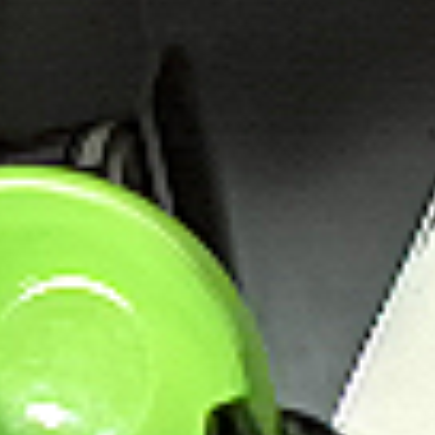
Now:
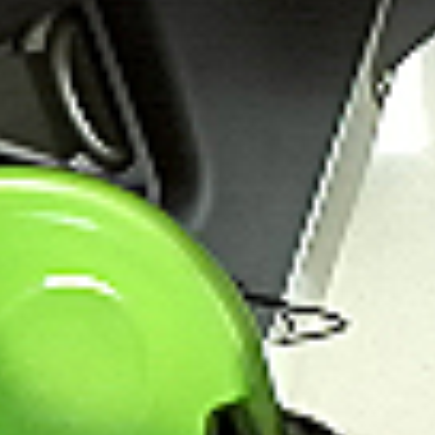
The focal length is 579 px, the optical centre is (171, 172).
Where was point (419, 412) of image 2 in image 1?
out of view
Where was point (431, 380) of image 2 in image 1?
out of view
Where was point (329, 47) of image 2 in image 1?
[391, 201]
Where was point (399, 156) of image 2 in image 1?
[413, 303]
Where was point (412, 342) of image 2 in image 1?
out of view
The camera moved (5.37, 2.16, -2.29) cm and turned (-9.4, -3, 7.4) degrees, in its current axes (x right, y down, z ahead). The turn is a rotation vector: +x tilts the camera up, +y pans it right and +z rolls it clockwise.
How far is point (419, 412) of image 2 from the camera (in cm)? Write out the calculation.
Match in image 1: out of view, so can't triangulate
Depth ≈ 76.4 cm
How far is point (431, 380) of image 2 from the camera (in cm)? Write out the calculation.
Match in image 1: out of view, so can't triangulate
Depth ≈ 74.7 cm
